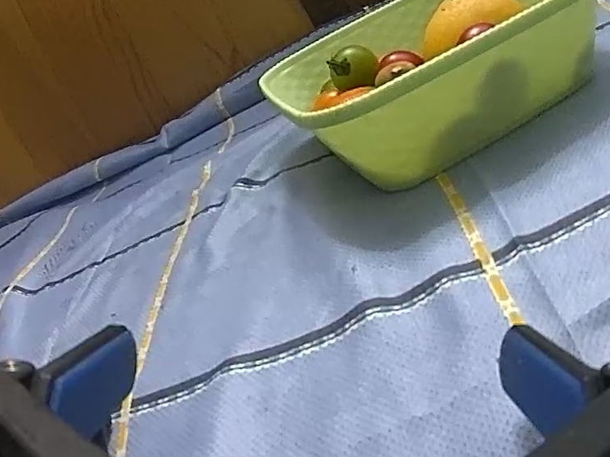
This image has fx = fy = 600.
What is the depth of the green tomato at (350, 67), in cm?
33.1
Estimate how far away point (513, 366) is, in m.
0.119
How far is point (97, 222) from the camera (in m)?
0.462
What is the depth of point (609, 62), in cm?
27.9
